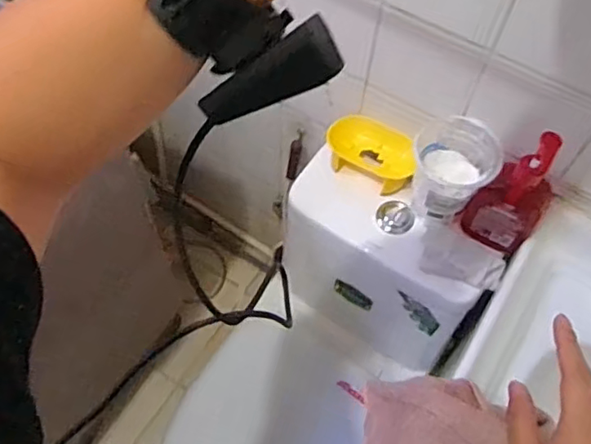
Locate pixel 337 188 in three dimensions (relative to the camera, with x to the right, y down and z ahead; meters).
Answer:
(0.070, -0.057, 0.990)

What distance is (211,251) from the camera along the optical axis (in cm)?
172.5

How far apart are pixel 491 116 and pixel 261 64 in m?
0.62

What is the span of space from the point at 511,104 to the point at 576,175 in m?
0.15

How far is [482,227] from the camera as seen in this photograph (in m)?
0.89

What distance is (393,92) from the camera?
2.963ft

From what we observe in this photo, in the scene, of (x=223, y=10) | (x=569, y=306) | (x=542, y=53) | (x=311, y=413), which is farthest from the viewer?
(x=311, y=413)

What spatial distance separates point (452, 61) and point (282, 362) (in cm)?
63.7

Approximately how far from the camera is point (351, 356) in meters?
1.11

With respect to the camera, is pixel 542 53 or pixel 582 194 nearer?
pixel 542 53

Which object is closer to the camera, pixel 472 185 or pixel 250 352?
pixel 472 185

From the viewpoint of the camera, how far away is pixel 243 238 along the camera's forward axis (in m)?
1.70

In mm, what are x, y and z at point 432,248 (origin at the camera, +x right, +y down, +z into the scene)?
(206, 40, 905)

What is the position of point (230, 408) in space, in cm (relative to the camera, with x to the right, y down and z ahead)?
(-12.3, 35.2, 112.6)

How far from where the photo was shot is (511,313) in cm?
84.5

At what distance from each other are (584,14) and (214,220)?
1.21 meters

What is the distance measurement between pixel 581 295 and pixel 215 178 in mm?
1031

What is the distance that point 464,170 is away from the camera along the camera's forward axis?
0.91 meters

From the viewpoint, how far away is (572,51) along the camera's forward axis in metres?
0.68

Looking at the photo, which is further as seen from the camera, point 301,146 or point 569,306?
point 301,146

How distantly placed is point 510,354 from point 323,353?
38.3 cm

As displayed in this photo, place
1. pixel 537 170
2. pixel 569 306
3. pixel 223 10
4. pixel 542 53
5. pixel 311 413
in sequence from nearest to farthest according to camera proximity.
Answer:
pixel 223 10 → pixel 542 53 → pixel 537 170 → pixel 569 306 → pixel 311 413

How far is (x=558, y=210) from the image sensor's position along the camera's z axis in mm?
865
